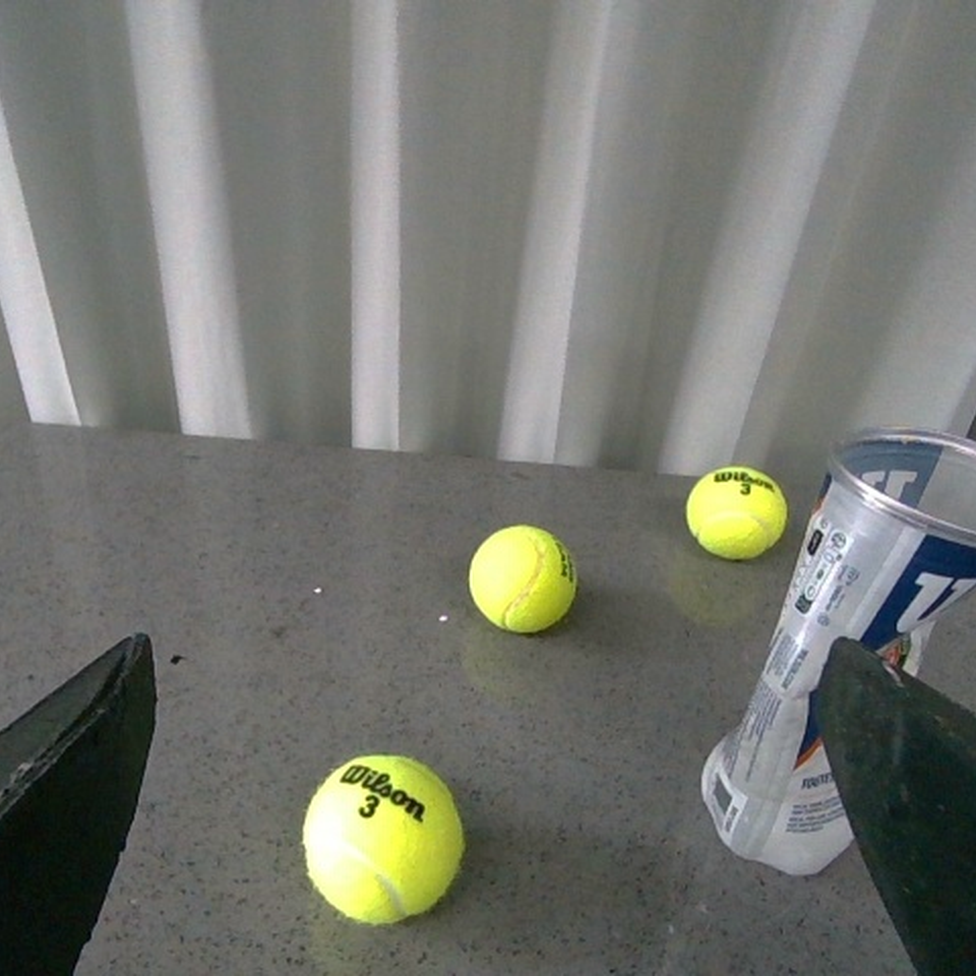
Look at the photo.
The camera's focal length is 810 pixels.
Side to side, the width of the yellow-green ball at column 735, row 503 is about seven centimetres.
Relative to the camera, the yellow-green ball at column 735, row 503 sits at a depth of fifty-eight centimetres.
